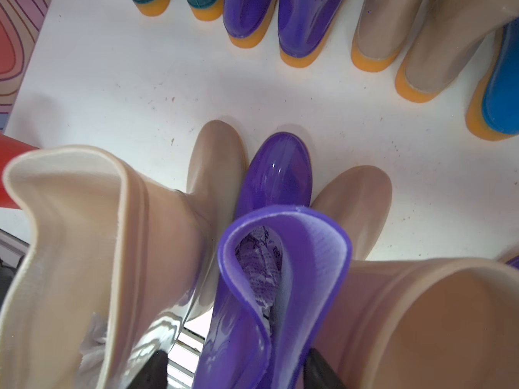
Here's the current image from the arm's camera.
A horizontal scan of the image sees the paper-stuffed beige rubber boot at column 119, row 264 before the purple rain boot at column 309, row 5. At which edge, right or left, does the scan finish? right
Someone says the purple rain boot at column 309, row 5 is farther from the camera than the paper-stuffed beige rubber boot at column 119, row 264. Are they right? yes
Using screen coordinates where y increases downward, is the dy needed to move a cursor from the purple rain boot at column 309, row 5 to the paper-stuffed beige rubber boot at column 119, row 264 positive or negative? positive
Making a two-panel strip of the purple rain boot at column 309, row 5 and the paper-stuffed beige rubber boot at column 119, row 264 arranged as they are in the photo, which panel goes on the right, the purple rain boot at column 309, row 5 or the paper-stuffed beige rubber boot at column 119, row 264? the purple rain boot
